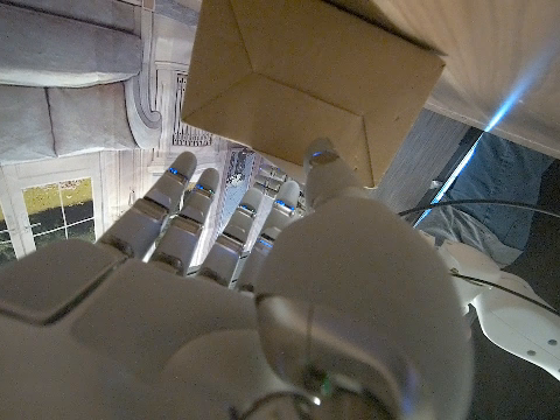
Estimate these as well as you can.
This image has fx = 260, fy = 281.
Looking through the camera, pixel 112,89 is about 58.3 cm away.
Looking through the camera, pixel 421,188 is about 194.4 cm away.
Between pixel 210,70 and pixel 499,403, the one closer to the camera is pixel 210,70.
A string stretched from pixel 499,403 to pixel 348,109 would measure 223.9 cm.
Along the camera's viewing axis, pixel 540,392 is 154.1 cm out.
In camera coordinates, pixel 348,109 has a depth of 17.4 cm.
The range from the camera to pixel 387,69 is 16.7 cm.
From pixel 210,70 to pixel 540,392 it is 221.3 cm.
